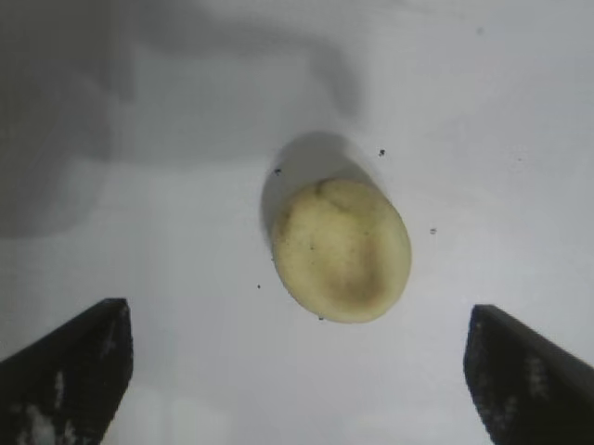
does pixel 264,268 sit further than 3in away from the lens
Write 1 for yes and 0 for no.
1

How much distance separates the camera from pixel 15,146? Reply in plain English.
Looking through the camera, pixel 15,146 is about 7.5in away.

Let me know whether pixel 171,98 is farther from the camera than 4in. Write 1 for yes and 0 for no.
1

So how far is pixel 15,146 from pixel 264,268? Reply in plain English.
The estimated distance from pixel 264,268 to pixel 15,146 is 4.3in.

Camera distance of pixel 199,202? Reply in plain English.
The distance from the camera to pixel 199,202 is 7.5in.

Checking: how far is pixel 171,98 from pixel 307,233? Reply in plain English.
The vector from pixel 171,98 to pixel 307,233 has a length of 2.9in.

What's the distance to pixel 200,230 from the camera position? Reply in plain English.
From the lens, pixel 200,230 is about 7.6in away.

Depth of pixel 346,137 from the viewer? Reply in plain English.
Judging by eye, pixel 346,137 is 7.2in from the camera.

